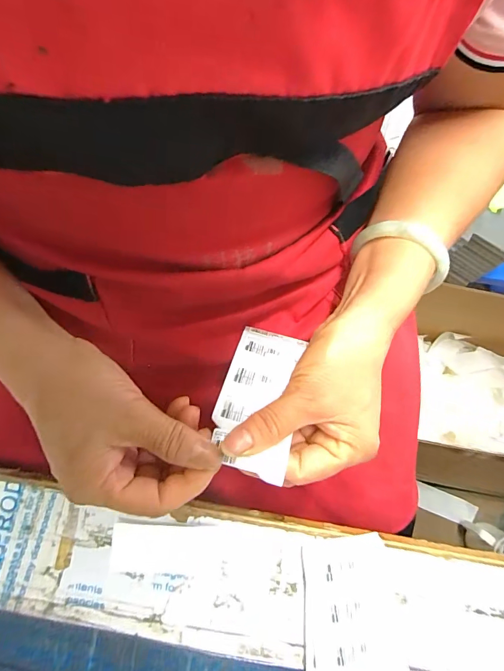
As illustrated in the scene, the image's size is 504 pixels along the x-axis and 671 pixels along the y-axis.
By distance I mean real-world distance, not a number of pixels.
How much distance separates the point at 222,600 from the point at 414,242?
0.958 ft

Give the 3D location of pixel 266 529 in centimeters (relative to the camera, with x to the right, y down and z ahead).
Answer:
(1.1, 15.0, 29.1)

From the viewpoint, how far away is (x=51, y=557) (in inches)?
11.22

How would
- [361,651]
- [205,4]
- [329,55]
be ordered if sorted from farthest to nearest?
[361,651] → [329,55] → [205,4]

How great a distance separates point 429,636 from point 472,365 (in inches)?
33.44

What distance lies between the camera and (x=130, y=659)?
271 mm

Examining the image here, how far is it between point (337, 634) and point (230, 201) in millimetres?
299

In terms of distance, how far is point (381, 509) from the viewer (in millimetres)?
369

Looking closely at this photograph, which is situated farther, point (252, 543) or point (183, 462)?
point (252, 543)

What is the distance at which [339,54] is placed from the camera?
6.54 inches

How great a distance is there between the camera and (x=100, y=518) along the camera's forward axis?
0.29 meters

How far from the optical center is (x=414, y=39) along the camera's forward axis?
175mm

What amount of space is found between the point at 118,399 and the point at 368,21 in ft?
0.70

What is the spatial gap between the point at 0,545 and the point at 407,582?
1.005 ft

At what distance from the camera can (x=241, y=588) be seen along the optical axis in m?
0.28

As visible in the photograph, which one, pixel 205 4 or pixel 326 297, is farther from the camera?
pixel 326 297

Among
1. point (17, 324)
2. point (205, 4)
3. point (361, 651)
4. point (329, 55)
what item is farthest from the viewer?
point (361, 651)

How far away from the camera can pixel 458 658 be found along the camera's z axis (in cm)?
27.1

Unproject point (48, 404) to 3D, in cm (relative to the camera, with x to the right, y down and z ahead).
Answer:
(-10.6, 3.6, 19.7)

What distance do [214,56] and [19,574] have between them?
35.6 centimetres

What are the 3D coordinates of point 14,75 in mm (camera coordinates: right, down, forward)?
(-88, -96, 141)

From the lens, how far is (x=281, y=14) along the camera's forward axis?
0.15 metres

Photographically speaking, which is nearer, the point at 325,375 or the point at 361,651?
the point at 325,375
